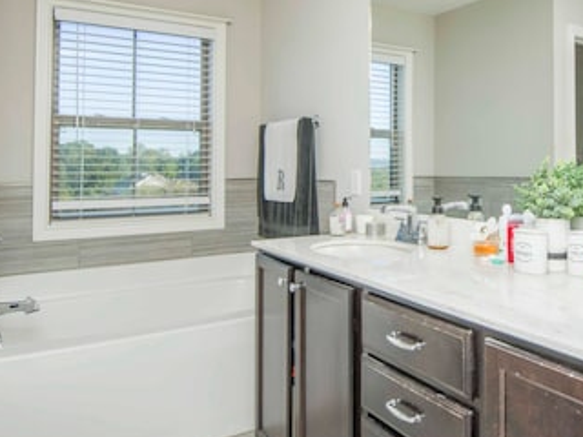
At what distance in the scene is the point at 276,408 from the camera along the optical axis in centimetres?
219

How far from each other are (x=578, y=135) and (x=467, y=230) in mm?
579

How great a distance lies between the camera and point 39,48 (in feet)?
10.0

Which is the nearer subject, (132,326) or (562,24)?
(562,24)

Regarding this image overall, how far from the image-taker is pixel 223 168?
3553mm

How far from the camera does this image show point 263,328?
7.54 feet

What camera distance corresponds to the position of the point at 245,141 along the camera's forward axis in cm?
361

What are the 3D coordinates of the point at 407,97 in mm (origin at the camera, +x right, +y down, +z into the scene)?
(512, -533, 2210)

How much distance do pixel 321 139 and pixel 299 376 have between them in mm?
1360

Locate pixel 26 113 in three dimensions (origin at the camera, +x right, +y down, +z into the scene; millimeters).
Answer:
(-1435, -598, 3094)

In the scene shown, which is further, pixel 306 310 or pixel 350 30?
pixel 350 30

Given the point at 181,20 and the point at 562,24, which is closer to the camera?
the point at 562,24

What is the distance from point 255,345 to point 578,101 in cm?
165

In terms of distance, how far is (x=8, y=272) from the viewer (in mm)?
3123

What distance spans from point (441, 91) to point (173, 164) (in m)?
1.96

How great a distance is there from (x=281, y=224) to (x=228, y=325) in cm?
77

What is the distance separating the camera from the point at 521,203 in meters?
1.70

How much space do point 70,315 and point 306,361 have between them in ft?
5.79

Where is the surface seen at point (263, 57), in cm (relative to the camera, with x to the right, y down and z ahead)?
(-18, -111, 354)

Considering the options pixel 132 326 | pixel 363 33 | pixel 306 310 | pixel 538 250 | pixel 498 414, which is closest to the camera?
pixel 498 414

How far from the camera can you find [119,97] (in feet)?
10.8

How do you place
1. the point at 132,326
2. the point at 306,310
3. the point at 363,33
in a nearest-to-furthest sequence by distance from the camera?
the point at 306,310 < the point at 363,33 < the point at 132,326

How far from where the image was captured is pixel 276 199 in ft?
10.4
